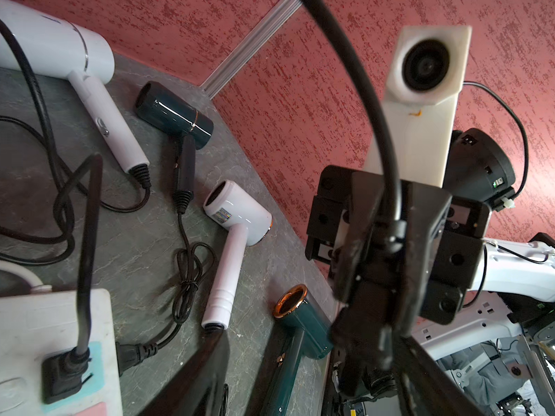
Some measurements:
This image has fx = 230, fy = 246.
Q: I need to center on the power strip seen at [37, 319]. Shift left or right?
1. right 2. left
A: 2
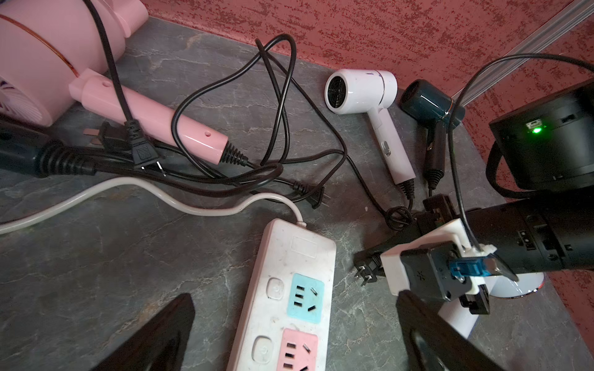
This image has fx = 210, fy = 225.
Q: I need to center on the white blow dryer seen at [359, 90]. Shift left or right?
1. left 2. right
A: 2
